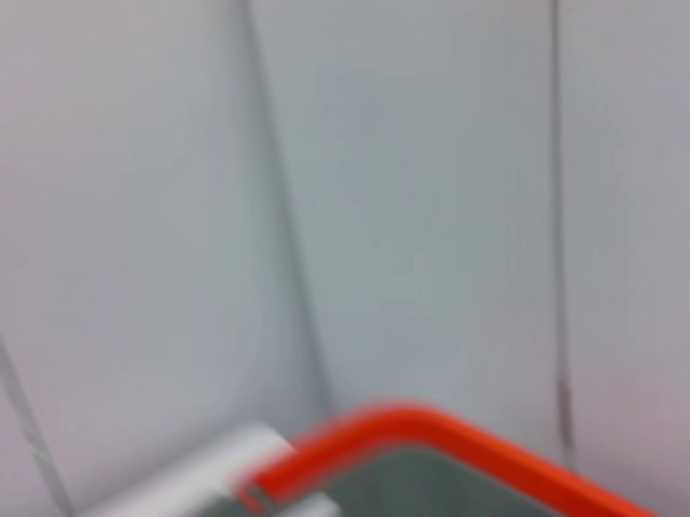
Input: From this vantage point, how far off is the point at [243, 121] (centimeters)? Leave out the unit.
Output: 59.4
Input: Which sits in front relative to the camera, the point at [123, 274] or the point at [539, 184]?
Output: point at [539, 184]
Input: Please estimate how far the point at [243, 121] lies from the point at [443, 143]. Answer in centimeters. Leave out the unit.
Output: 21.9
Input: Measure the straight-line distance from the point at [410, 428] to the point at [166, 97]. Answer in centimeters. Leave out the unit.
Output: 33.1
